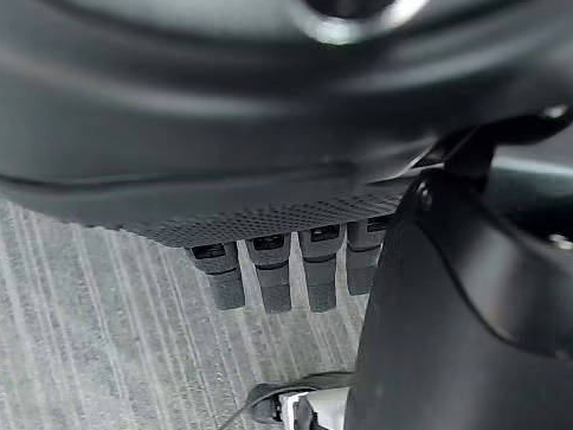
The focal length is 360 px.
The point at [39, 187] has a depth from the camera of 6 cm.
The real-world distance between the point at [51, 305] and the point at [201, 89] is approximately 57 cm.
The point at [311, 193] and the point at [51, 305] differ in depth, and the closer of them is the point at [311, 193].
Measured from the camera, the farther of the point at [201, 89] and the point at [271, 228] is the point at [271, 228].
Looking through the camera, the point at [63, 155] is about 6 cm away.
